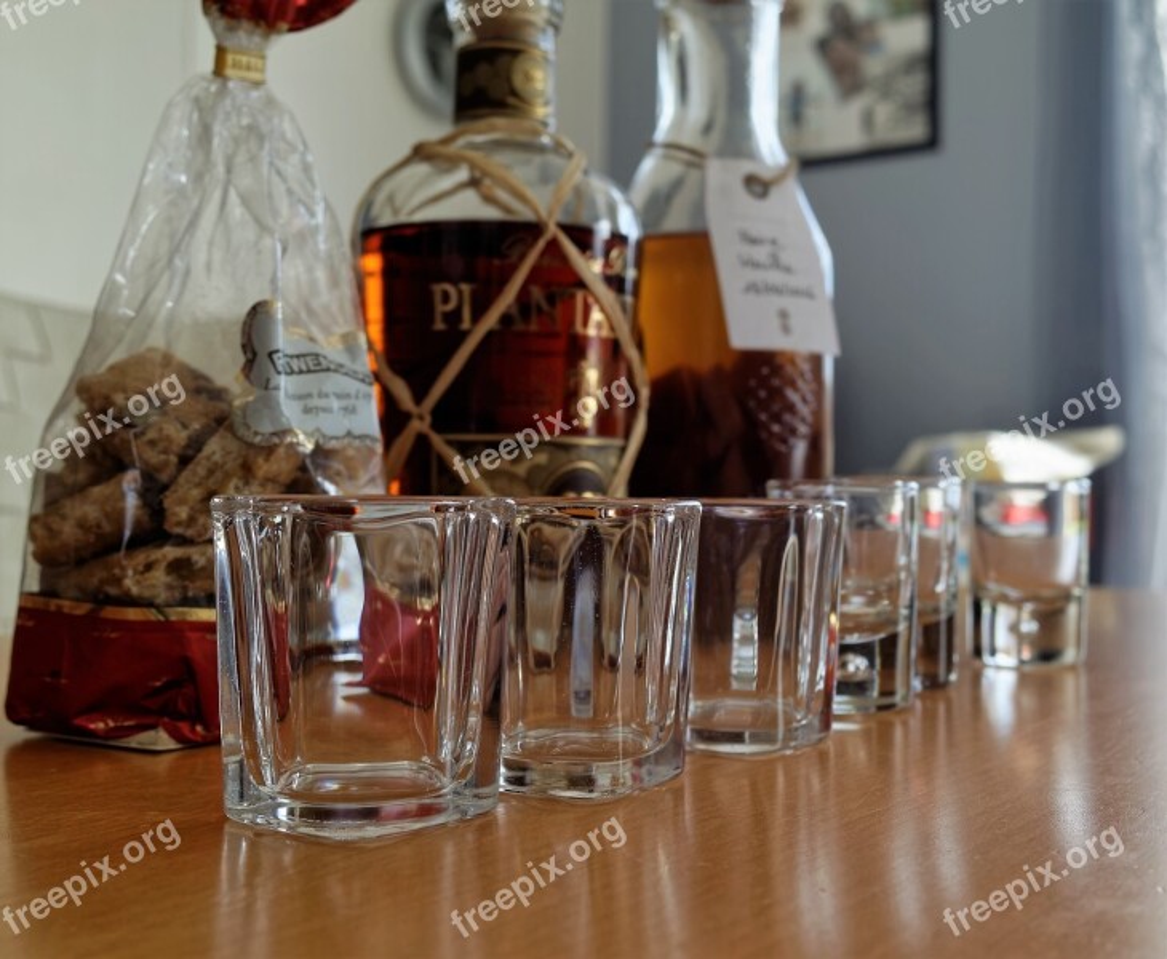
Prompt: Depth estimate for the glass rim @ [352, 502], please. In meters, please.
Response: About 0.38 meters.

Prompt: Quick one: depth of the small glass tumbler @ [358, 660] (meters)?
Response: Close to 0.38 meters.

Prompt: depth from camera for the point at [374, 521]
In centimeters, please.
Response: It's roughly 38 centimeters from the lens.

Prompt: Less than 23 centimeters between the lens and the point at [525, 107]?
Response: no

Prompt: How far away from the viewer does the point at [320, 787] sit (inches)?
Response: It's roughly 15 inches from the lens.

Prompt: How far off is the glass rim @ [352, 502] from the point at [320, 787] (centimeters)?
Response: About 5 centimeters apart.

